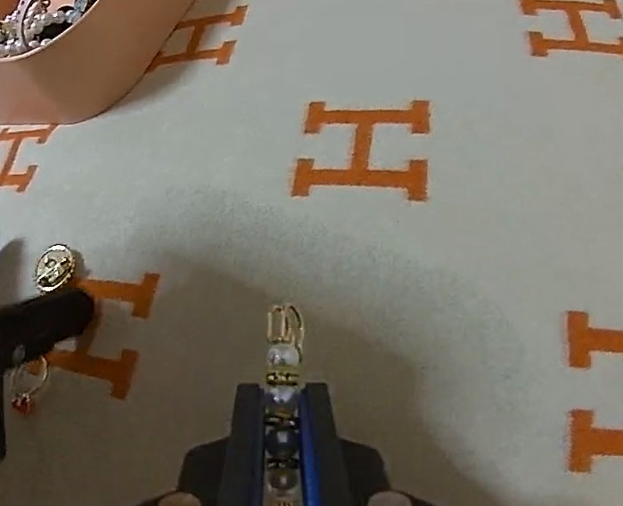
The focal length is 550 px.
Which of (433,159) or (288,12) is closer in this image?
(433,159)

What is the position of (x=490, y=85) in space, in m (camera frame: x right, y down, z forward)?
(0.066, -0.061, 0.187)

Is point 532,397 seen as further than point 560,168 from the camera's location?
No

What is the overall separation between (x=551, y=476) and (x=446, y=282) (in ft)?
0.204

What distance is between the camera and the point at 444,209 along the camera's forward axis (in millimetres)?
166

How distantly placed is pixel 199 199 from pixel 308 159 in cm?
4.2

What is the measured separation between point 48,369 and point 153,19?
0.169 meters

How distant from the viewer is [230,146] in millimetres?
202

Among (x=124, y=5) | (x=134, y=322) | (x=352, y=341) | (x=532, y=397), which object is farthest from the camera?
(x=124, y=5)

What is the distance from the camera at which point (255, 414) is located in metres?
0.112

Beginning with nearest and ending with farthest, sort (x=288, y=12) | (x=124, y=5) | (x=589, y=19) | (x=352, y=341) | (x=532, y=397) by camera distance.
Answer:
(x=532, y=397), (x=352, y=341), (x=589, y=19), (x=124, y=5), (x=288, y=12)

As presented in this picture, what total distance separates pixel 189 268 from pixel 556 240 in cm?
11.7

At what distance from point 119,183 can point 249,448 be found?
5.62 inches

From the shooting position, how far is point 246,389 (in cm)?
12.2

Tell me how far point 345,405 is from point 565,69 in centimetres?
14.7

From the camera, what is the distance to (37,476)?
0.151m

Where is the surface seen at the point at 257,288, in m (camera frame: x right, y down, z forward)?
(-0.017, 0.011, 0.168)

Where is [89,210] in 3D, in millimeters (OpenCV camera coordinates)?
(-88, -17, 205)

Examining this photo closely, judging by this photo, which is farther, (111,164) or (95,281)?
(111,164)

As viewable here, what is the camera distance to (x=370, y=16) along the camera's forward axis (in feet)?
0.732

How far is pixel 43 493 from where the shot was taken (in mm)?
148

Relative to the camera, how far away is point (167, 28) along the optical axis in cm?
25.0

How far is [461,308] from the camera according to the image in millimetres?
149
